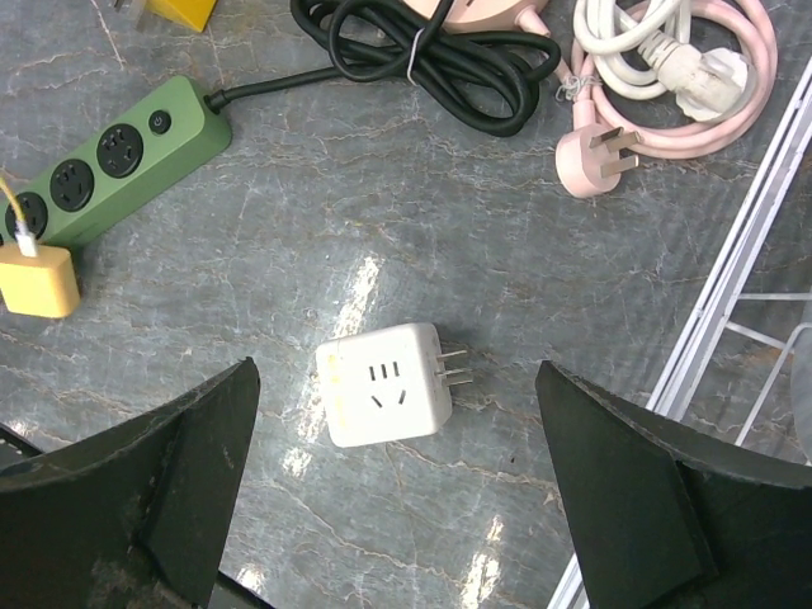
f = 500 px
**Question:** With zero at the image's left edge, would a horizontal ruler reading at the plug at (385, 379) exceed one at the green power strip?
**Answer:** Yes.

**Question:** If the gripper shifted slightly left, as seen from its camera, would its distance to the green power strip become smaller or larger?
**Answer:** Smaller.

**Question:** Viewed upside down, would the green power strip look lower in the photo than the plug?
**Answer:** Yes.

